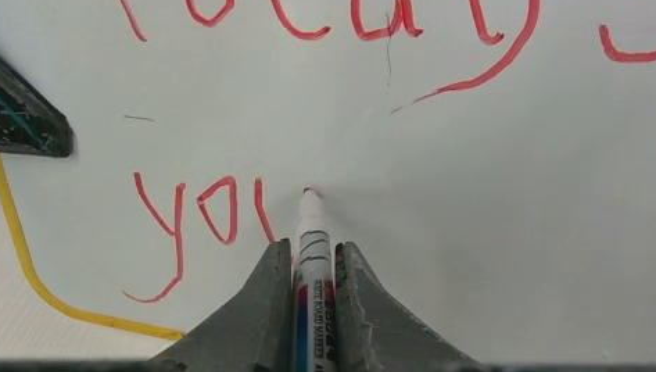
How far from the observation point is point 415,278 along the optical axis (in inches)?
8.64

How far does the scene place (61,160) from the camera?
0.765 feet

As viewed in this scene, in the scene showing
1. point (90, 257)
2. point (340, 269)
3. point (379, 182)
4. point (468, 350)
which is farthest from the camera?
point (90, 257)

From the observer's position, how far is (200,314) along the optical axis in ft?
0.84

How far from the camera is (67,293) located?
0.27m

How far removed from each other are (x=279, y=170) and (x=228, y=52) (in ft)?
0.14

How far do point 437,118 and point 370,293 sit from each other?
0.306ft

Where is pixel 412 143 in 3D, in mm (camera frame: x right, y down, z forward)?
(27, -14, 193)

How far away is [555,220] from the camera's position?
194mm

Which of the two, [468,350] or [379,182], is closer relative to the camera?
[379,182]

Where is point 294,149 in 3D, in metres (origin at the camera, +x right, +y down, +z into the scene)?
(-0.011, -0.013, 0.205)

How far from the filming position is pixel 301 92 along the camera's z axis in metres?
0.19

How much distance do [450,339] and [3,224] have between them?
0.24 meters

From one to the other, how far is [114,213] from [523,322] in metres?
0.16

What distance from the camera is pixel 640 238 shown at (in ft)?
0.62

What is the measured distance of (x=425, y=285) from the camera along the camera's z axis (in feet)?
0.72

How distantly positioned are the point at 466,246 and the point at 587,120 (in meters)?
0.06

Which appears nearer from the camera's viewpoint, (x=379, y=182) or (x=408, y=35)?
(x=408, y=35)

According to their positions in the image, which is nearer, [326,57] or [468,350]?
[326,57]

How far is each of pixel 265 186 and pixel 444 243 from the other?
66 millimetres

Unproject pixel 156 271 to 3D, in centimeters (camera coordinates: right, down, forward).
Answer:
(-7.2, 3.6, 25.1)

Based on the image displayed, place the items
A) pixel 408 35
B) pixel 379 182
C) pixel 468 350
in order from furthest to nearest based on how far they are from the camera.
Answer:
pixel 468 350 → pixel 379 182 → pixel 408 35

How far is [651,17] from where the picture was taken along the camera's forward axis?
6.19 inches
